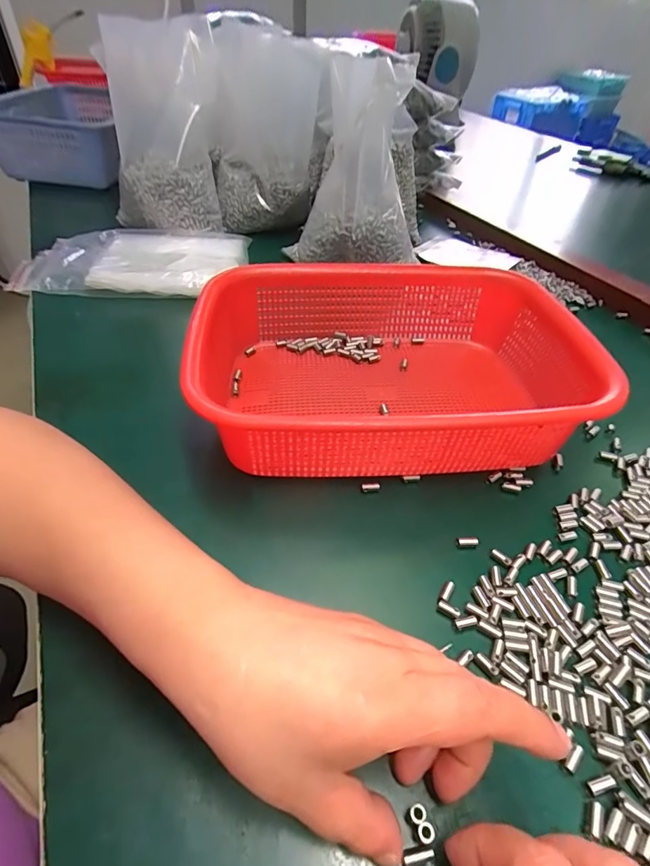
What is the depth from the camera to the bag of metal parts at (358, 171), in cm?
46.5
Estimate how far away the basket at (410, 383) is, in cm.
34.2
